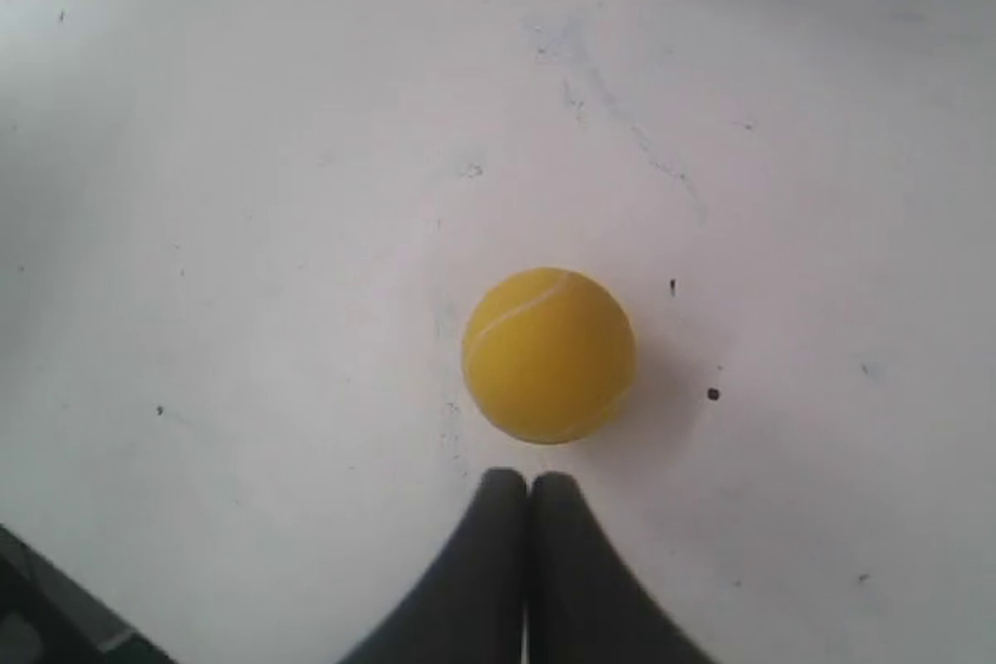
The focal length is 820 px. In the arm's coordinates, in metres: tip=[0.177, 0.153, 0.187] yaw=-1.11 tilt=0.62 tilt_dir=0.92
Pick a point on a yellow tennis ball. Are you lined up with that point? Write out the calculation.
Yellow tennis ball: at (548, 351)
Where the gripper would land if it went straight down: (672, 502)
Offset right in the picture ≈ -0.030 m
Offset up in the picture ≈ 0.046 m
Picture right, in the arm's axes = (cos(yaw), sin(yaw)) = (cos(-1.11), sin(-1.11)) = (0.445, -0.896)
Picture up, in the arm's axes = (-sin(yaw), cos(yaw)) = (0.896, 0.445)
Move = offset right * picture right + offset up * picture up = -0.030 * (0.445, -0.896) + 0.046 * (0.896, 0.445) = (0.028, 0.047) m
New position = tip + move = (0.177, 0.153) + (0.028, 0.047) = (0.205, 0.200) m
Length of the move = sqrt(0.028^2 + 0.047^2) = 0.055 m
Lined up (within 0.02 m)? 0.055 >= 0.02, so no
